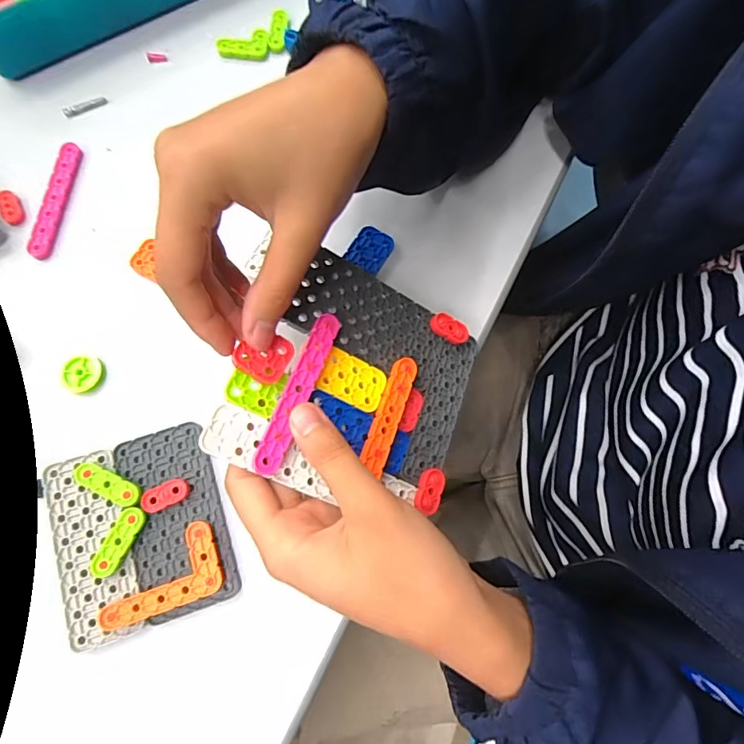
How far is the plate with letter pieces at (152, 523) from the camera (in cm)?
24.7
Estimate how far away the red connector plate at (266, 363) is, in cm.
22.1
